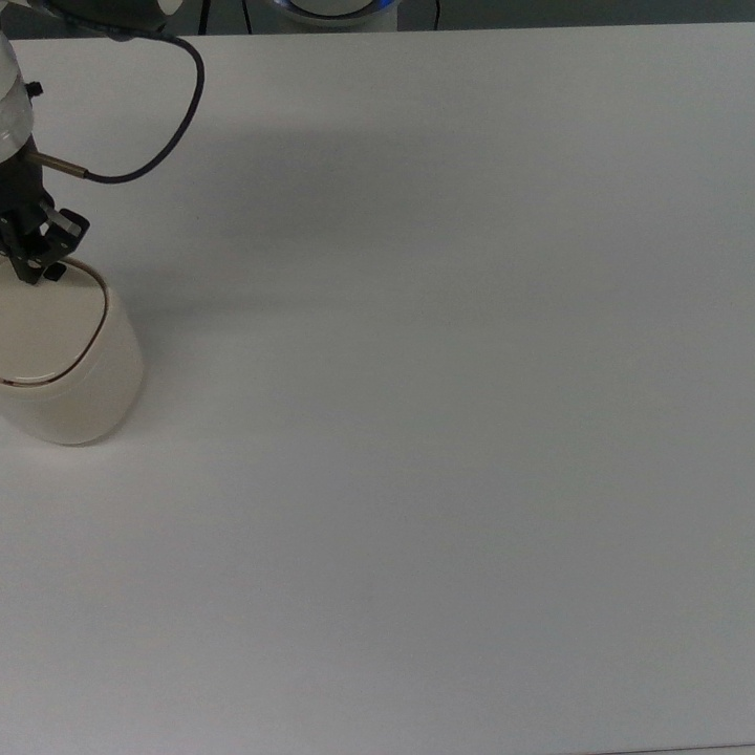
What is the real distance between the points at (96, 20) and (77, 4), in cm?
1.6
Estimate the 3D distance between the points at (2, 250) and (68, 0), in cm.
25.4
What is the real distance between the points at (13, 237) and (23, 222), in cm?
2.2
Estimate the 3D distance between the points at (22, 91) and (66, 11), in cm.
6.4
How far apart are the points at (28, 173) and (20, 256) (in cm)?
11.0
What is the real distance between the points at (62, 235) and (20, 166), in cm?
7.6
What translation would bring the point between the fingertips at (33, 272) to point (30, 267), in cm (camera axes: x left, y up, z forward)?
-0.7, 0.1, -2.1
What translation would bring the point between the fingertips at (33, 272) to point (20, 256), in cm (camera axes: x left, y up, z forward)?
-0.8, 0.7, -4.6
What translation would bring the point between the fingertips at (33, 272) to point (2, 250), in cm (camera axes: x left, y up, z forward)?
0.6, 1.2, -4.5
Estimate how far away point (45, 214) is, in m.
0.693
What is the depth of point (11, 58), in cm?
58.2
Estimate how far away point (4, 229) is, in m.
0.696
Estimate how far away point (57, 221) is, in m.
0.698
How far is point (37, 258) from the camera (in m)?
0.737
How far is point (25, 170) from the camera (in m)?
0.648
